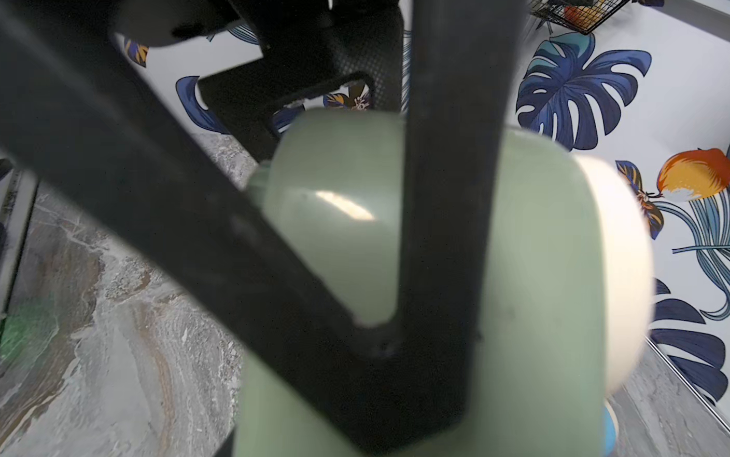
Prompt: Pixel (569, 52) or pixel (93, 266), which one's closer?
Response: I'd say pixel (93, 266).

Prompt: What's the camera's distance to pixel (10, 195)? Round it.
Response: The camera is 13 inches from pixel (10, 195).

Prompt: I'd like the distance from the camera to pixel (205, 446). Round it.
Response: Around 11 inches.

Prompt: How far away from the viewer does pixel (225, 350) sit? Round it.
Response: It's roughly 12 inches from the lens.

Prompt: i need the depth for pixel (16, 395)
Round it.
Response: Depth: 10 inches.

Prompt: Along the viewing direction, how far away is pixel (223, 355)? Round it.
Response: 12 inches or so.

